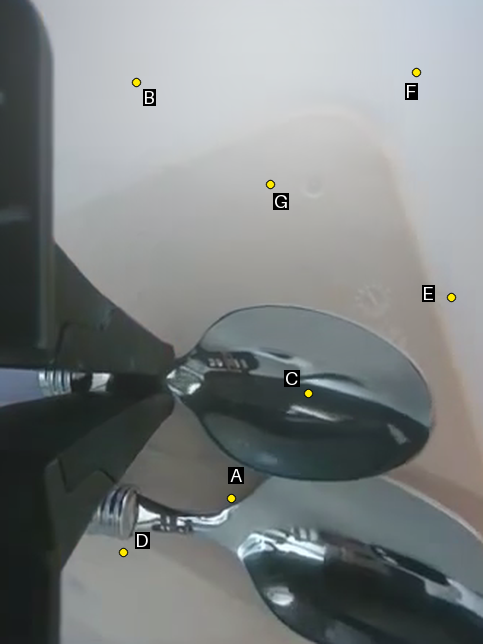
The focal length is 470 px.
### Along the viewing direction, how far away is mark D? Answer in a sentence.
The range from the camera to mark D is 10.9 centimeters.

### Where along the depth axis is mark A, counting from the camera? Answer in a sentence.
Mark A has a depth from the camera of 10.4 centimeters.

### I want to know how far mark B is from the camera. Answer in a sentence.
In this image, the depth of mark B is roughly 11.6 centimeters.

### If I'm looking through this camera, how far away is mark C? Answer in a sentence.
The distance from the camera to mark C comes out to 9.5 centimeters.

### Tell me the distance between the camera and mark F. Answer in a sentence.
The photo places mark F at a depth of 9.9 centimeters.

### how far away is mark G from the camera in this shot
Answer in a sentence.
Mark G appears at a camera distance of 10.5 centimeters.

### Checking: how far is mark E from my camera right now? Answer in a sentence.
From where the picture was taken, mark E is about 9.5 centimeters away.

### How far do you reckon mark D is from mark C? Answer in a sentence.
The 3D distance between mark D and mark C comes to 6.0 centimeters.

